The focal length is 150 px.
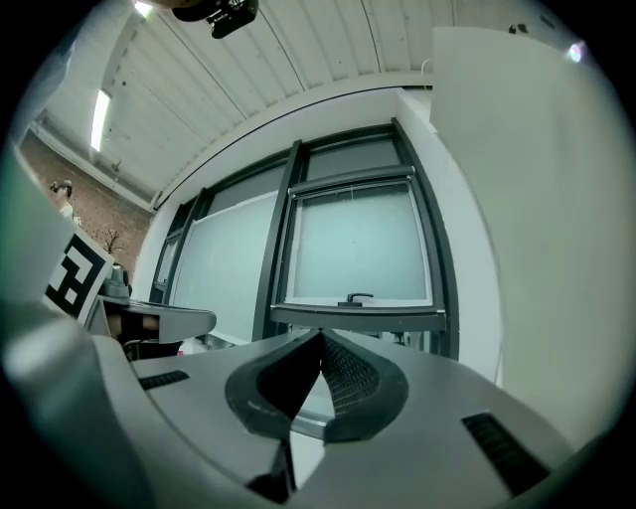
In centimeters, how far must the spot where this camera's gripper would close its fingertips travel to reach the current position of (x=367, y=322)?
59.3

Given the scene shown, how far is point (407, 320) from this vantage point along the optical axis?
21.67 inches

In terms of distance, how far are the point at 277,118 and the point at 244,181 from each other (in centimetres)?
85.5

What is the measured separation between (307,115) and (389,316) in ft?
5.307

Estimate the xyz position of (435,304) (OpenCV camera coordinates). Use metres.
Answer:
(0.480, 0.209, 0.522)

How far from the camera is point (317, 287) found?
81.3 cm

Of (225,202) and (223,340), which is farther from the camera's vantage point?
(225,202)

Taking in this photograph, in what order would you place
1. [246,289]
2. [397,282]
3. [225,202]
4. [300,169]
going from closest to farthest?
1. [397,282]
2. [246,289]
3. [300,169]
4. [225,202]

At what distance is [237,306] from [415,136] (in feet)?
5.315

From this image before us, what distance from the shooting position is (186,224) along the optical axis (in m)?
1.576

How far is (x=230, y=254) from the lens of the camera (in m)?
1.139

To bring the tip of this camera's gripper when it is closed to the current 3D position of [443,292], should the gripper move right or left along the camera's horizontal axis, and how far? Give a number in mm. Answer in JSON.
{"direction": "right", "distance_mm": 520}

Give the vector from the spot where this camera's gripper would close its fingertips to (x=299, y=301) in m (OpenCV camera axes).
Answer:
(-0.113, 0.210, 0.708)

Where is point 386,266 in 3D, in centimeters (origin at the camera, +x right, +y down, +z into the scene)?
(33.1, 6.2, 72.7)

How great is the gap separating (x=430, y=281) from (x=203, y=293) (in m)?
1.650

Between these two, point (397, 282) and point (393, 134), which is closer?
point (397, 282)

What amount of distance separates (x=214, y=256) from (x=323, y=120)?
1588mm

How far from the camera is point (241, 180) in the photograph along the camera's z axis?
1656 mm

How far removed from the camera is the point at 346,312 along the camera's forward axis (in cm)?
64.9

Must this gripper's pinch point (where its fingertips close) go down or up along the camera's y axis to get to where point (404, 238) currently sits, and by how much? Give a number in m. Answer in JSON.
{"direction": "up", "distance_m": 0.143}

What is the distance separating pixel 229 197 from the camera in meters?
1.665

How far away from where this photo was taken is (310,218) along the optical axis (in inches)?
39.22

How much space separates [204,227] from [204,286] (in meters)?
0.787

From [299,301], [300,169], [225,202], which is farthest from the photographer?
[225,202]

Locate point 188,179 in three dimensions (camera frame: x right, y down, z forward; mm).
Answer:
(-1971, -1122, 1657)

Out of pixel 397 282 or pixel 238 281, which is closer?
pixel 397 282

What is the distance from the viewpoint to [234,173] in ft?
5.322
